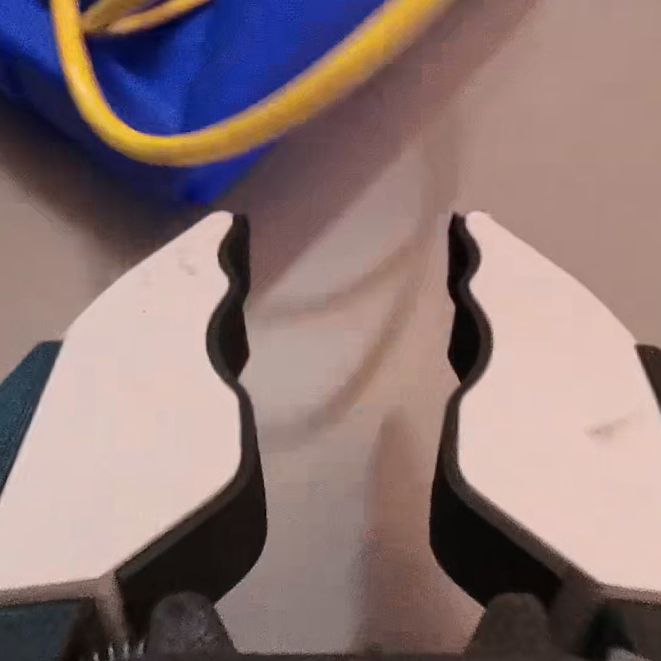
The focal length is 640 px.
Comparing the surface at (x=45, y=136) and the surface at (x=164, y=551), the more distant object is the surface at (x=45, y=136).
Seen from the camera, of the surface at (x=515, y=326) and the surface at (x=619, y=112) the further one is the surface at (x=619, y=112).
The distance from the camera to the surface at (x=391, y=71) comes out to 247 mm.
The camera depth at the surface at (x=252, y=249) is 209 mm.
From the viewpoint of this photo, the surface at (x=503, y=560) is 72 mm away.
